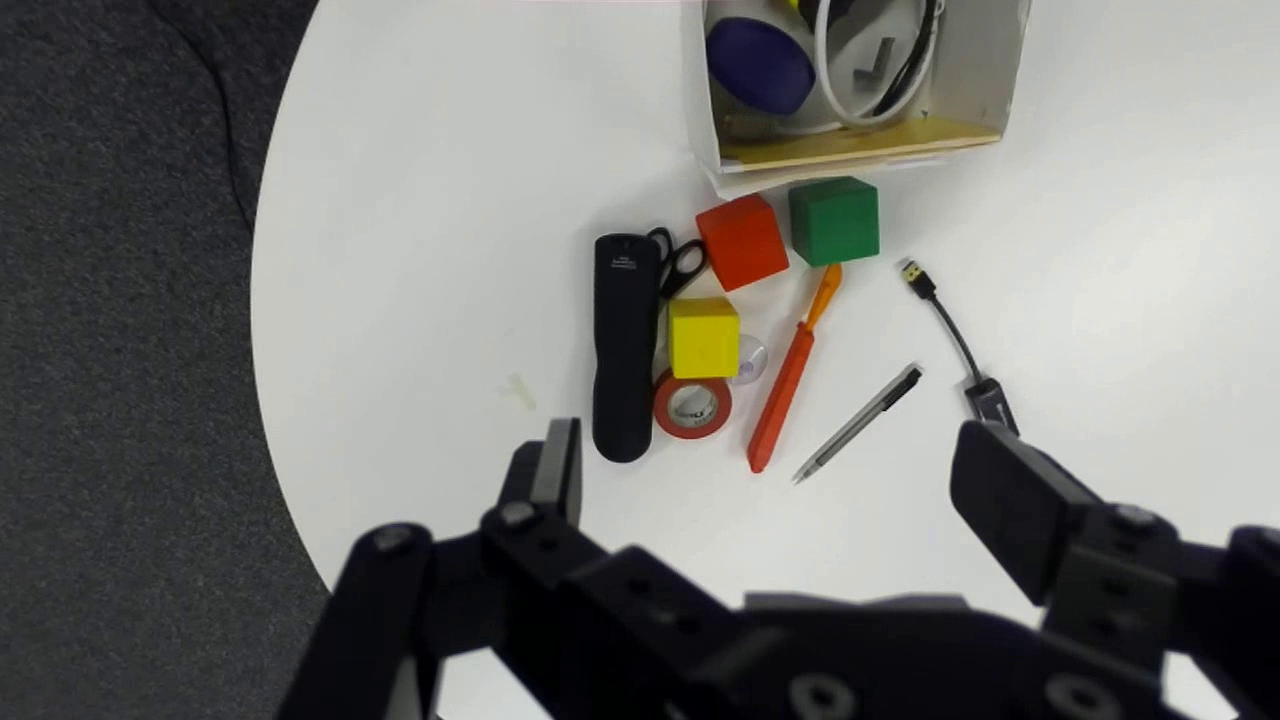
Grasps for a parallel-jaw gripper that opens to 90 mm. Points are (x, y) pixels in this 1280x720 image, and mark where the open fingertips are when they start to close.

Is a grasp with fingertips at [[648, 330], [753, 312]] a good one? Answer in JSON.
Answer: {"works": true}

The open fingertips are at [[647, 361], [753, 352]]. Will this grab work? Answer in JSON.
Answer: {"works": true}

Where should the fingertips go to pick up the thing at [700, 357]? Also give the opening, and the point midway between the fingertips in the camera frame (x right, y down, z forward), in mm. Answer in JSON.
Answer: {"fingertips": [[655, 333], [743, 331]], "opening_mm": 69, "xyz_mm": [55, -21, 535]}

